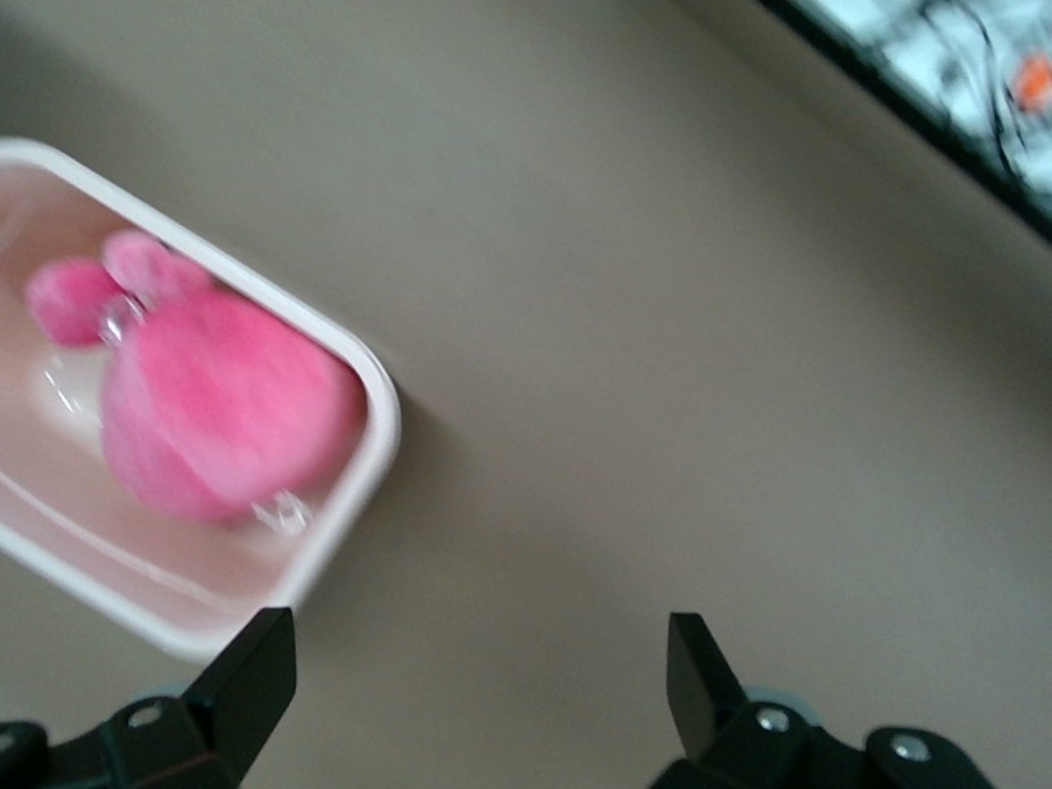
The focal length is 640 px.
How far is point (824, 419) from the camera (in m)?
0.546
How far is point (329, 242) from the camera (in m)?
0.541
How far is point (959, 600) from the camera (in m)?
0.553
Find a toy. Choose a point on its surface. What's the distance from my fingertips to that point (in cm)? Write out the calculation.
Where the fingertips would meet: at (488, 628), depth ≈ 16.4 cm
Toy: at (227, 410), depth ≈ 40.5 cm
Ahead = object depth - fingertip depth = 40.5 - 16.4 = 24.1 cm
Right of the fingertips ≈ -18.3 cm
Down from the fingertips ≈ -5.1 cm
Straight-line distance = √(ahead² + right² + down²) = √(24.1² + (-18.3)² + (-5.1)²) = 30.7 cm
